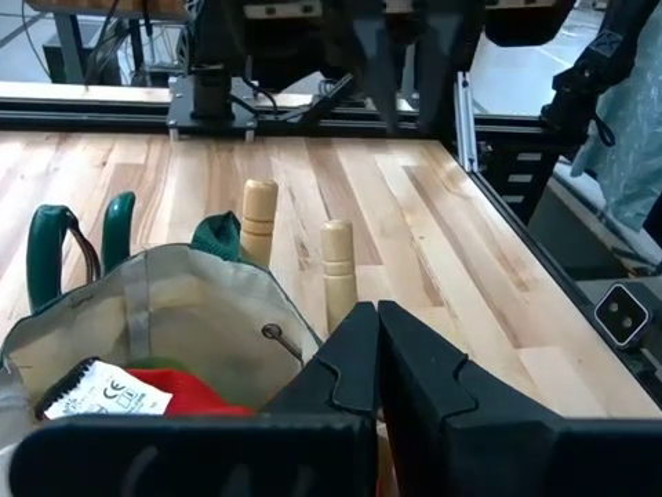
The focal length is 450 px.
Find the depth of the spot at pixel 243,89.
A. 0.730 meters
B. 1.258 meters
A. 0.730 meters
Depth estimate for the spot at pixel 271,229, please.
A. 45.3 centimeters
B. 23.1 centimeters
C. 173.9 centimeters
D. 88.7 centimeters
B. 23.1 centimeters
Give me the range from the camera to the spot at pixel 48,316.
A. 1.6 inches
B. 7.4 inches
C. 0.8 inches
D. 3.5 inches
B. 7.4 inches
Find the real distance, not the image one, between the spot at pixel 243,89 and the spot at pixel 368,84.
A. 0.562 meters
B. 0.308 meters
A. 0.562 meters
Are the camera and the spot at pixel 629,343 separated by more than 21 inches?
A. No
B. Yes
A. No
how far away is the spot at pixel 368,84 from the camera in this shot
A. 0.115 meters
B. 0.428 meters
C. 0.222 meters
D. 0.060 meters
C. 0.222 meters
